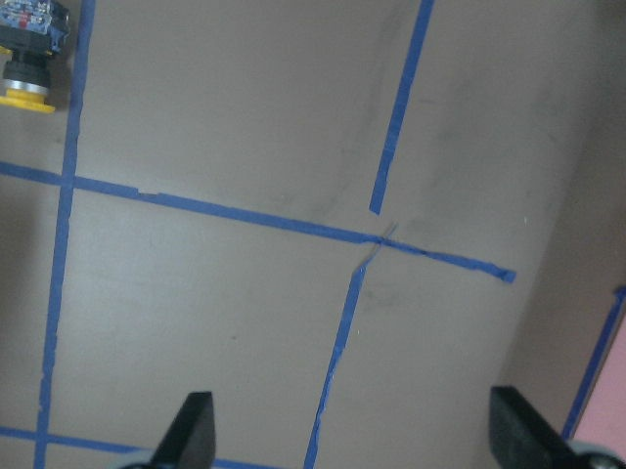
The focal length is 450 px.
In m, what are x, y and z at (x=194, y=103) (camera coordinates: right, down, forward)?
(-0.091, -0.102, 0.346)

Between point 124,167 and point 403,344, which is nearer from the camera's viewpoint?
point 124,167

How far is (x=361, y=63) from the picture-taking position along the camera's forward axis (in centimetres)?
34.6

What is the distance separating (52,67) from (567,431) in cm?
54.6

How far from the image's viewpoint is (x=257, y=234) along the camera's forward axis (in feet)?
1.22

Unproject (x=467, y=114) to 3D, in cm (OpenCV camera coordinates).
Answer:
(12.1, -9.6, 35.9)

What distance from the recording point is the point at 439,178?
0.37 meters

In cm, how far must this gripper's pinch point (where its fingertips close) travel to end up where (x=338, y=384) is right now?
25.8

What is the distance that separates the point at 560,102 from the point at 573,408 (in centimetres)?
28.2

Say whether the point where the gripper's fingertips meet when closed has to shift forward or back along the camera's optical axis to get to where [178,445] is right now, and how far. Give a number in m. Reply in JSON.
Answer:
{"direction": "back", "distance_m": 0.047}

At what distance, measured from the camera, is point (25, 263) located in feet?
1.21

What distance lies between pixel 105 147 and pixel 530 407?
336mm

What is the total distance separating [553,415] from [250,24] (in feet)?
1.43

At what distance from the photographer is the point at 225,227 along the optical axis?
370 millimetres

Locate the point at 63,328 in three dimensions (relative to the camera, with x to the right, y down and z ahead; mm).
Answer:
(-211, 78, 382)

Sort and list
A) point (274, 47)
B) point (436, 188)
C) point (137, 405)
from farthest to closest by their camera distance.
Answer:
point (137, 405) → point (436, 188) → point (274, 47)

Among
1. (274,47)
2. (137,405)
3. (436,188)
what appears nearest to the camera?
(274,47)

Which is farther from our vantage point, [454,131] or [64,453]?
[64,453]

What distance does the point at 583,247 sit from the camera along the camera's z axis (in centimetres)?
39.0

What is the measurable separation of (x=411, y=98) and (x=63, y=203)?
0.29m

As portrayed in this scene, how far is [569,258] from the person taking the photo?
1.284 ft

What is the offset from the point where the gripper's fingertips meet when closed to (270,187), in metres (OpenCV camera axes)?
(-0.047, -0.097, 0.204)

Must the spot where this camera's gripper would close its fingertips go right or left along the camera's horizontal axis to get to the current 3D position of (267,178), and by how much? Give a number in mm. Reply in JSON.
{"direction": "left", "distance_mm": 49}

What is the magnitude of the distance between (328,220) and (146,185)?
147mm

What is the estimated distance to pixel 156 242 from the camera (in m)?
0.37

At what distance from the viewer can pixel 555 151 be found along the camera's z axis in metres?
0.37

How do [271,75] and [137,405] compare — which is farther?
[137,405]
